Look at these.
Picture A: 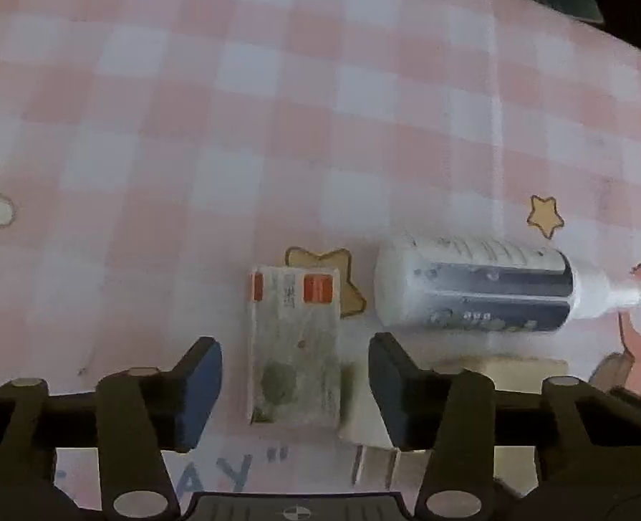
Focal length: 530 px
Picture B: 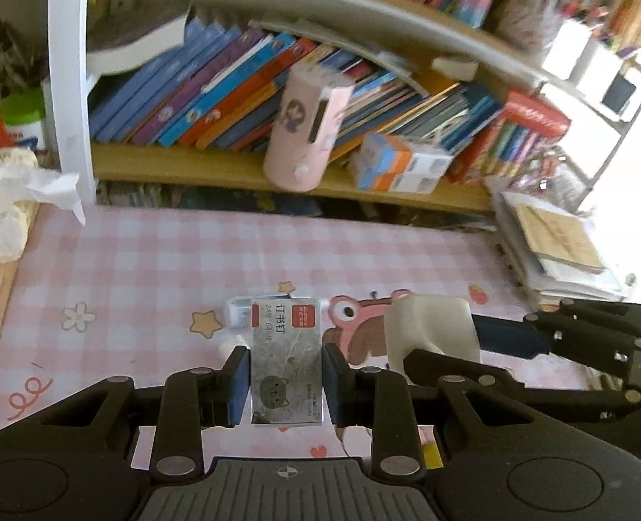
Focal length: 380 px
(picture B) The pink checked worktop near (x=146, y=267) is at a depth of forty-two centimetres.
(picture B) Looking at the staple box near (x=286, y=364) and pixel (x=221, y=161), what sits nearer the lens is the staple box near (x=286, y=364).
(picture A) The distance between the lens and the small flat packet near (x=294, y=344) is eighteen centimetres.
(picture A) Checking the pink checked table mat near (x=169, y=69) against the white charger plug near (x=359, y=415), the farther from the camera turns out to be the pink checked table mat.
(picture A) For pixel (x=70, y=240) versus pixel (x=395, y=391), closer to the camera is pixel (x=395, y=391).
